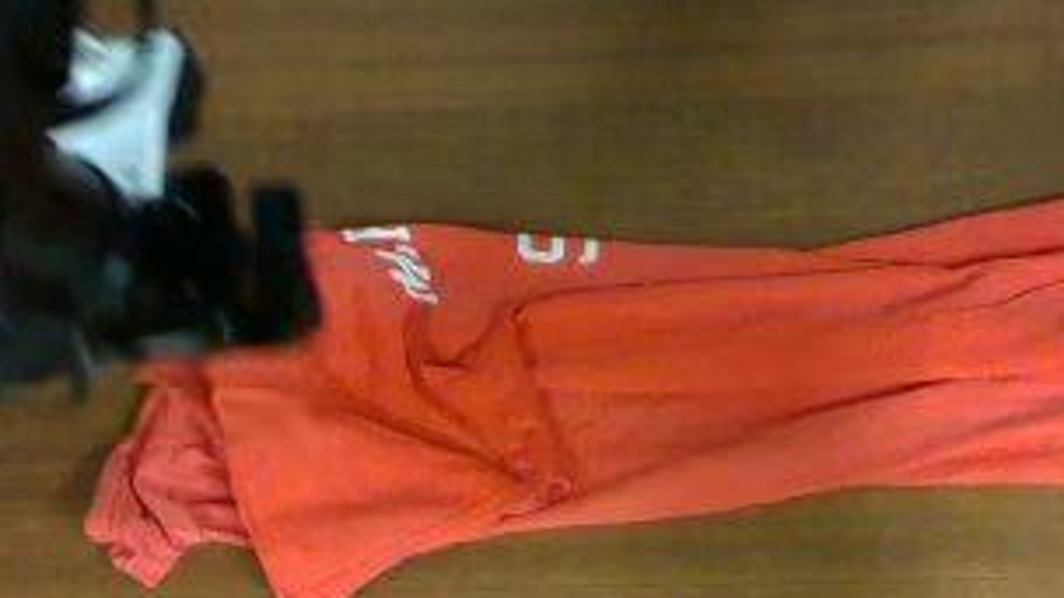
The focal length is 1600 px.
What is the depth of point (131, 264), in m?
0.56
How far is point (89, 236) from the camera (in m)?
0.53
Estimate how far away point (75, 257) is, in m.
0.53
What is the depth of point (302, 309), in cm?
59.6
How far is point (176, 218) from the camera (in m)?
0.59
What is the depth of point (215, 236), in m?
0.58
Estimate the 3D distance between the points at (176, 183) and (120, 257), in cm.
4.8
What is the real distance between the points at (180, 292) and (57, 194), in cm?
7.5
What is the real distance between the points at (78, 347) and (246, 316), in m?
0.06
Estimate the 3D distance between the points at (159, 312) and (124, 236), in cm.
3.6
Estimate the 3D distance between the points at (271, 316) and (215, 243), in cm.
3.4
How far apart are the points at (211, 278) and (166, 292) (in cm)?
1.8
